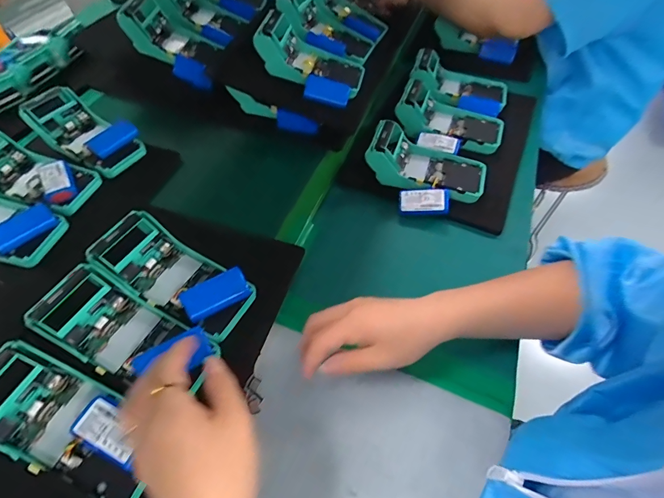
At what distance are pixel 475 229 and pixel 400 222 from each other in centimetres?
10.3

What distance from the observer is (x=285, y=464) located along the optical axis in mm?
335

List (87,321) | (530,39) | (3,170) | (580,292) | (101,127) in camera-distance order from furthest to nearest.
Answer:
(530,39) > (101,127) > (3,170) > (87,321) > (580,292)

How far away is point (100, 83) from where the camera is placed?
0.658 metres

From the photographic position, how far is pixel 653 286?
0.990ft

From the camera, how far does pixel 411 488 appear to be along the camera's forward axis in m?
0.331

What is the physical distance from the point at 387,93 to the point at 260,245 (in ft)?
1.373

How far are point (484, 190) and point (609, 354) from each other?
26.3cm

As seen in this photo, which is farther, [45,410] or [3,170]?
[3,170]

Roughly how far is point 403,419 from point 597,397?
6.79 inches

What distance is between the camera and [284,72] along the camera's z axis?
0.566 m

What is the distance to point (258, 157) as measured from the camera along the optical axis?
583 millimetres

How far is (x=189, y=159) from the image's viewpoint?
567mm

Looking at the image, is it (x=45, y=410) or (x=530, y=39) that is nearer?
(x=45, y=410)

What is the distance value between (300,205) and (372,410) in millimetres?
285

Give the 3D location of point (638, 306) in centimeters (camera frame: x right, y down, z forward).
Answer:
(25.1, 4.7, 29.7)

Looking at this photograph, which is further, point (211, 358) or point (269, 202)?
point (269, 202)

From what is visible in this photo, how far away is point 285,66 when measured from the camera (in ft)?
1.827

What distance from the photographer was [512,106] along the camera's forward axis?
0.647 m

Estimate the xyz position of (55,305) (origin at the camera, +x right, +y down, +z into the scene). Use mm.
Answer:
(-264, 54, 346)

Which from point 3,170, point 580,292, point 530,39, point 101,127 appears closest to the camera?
point 580,292

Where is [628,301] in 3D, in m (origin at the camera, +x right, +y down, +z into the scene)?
(0.248, 0.044, 0.303)

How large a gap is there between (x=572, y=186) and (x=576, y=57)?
1.338 feet
